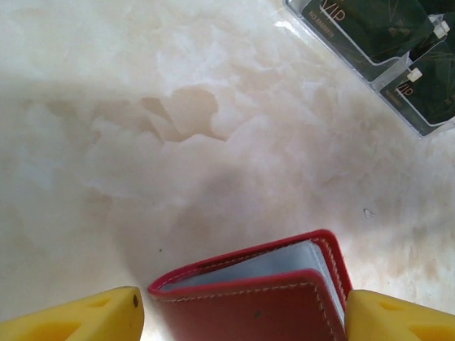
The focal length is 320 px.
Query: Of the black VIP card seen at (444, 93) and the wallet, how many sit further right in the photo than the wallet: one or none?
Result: one
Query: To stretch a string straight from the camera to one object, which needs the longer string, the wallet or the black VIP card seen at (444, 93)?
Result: the black VIP card
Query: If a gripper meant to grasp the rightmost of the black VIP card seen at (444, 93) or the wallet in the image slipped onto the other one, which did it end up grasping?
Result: the wallet
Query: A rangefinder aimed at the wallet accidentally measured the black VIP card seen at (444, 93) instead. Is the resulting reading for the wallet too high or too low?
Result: too high
